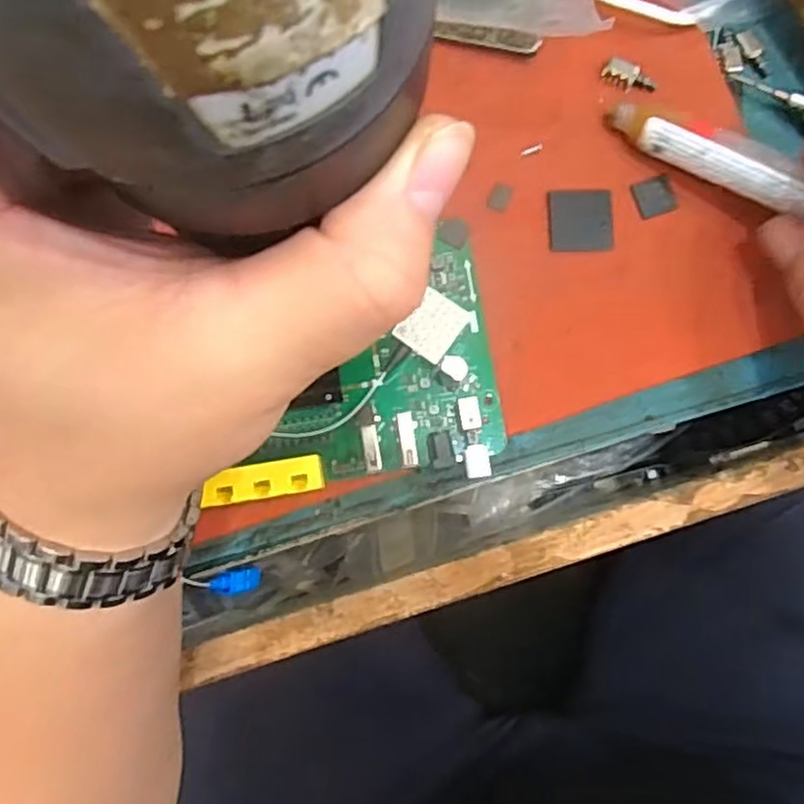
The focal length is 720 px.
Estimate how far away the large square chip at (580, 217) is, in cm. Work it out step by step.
Edge pixels: (548, 221), (613, 221)
Physical span ≈ 2.6 cm
Span in the image = 613 - 548 = 65 px
Distance = focal length * physical span / span in the image = 720 * 2.6 / 65 = 28.8 cm
